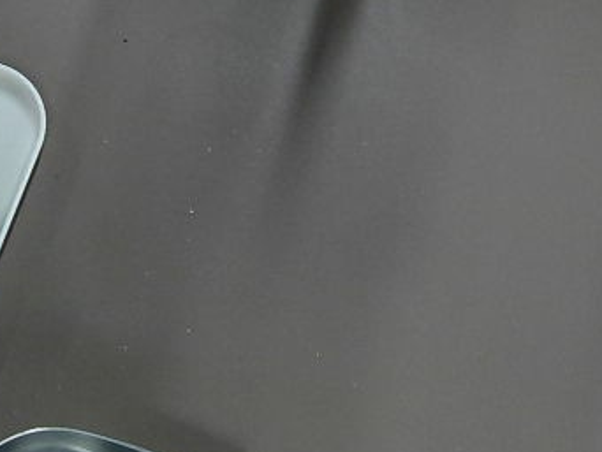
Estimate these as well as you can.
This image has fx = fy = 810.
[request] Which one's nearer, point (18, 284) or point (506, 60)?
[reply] point (18, 284)
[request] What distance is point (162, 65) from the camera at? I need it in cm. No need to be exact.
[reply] 46
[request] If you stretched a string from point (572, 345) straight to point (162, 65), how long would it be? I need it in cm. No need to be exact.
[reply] 27
